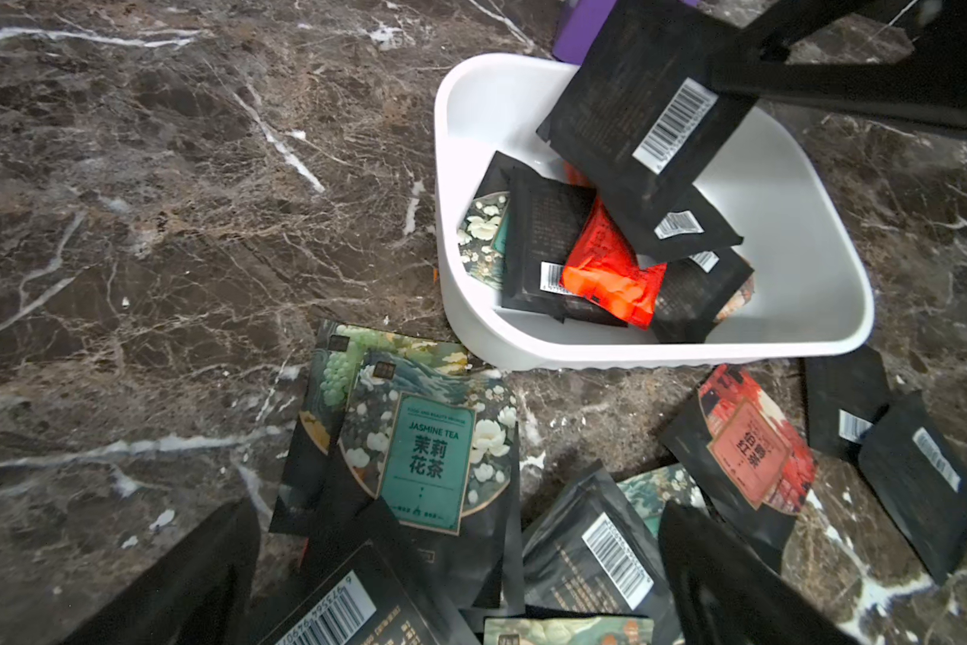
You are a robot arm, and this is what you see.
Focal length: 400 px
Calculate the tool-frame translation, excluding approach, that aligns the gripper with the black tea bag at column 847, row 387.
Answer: right: 25.7cm / down: 8.5cm
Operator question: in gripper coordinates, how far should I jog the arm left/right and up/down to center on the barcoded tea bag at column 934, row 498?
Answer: right: 29.5cm / down: 13.2cm
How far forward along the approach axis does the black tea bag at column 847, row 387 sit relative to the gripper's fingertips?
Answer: 15.2cm
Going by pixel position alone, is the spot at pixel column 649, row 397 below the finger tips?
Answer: no
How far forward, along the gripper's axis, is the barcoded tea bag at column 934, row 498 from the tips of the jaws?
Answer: 10.8cm
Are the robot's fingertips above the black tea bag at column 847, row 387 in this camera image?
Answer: no
